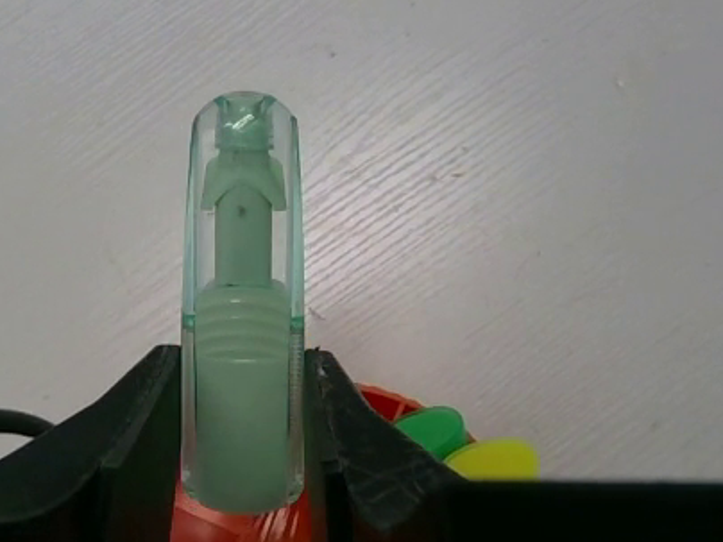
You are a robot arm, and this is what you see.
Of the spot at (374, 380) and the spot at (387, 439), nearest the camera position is the spot at (387, 439).
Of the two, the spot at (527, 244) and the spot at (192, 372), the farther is the spot at (527, 244).
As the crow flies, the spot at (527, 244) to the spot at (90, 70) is 212 millimetres.
